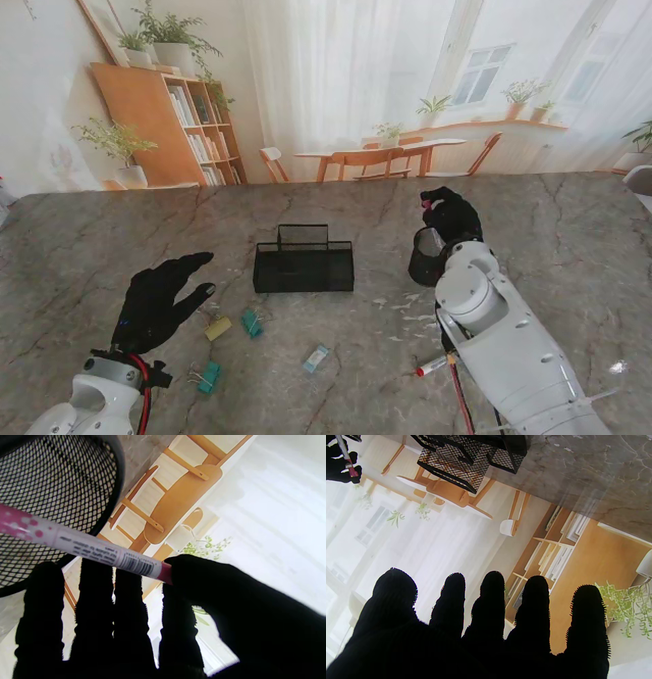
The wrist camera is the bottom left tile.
Estimate the camera's range to the point at (278, 451).
32.7 cm

camera to the point at (260, 494) distance pls
32.2 cm

Give the depth of the point at (311, 564) relative to the camera.
30.0 cm

Which of the point at (0, 645) and the point at (182, 616) is at the front, depth-wise?
the point at (182, 616)

Report the point-to-point distance between the point at (227, 456) and the point at (76, 572).
37.0 cm

Not the pixel distance, the real one: how far is the point at (182, 616) from the point at (278, 451)?
35.0 cm

How far is the point at (227, 456) from where the picture was taken?
33.9 cm

What's the z-distance of the point at (76, 572) from the camera?
39.1 cm

